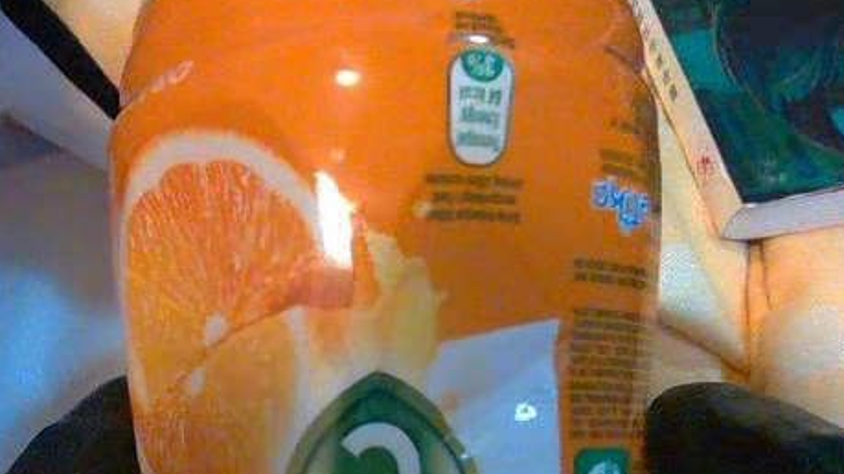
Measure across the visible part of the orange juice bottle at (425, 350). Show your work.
True size ≈ 5.4 cm
Opposite edges: (129, 391), (654, 320)
Size in pixels = √((654 − 129)² + (391 − 320)²) = 530 px
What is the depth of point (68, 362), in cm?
13.2
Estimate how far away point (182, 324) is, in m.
0.07
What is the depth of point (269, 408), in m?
0.07
